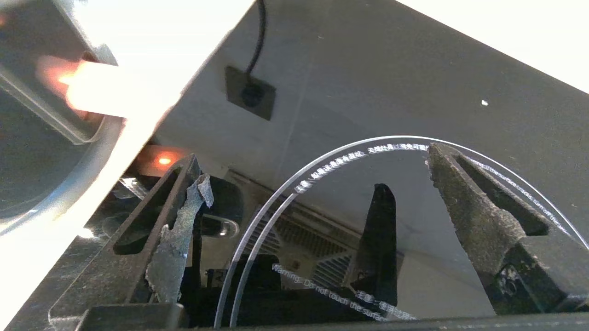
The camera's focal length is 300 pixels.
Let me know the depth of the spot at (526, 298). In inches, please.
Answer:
~2.6 inches.
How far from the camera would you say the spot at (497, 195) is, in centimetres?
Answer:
~8.4 centimetres.
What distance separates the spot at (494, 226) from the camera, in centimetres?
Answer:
~7.7 centimetres.
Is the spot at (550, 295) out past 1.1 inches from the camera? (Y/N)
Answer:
Y.
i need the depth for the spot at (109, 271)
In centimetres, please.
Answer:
~6.6 centimetres.
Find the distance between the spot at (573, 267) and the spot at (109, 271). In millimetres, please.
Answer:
~101 millimetres.
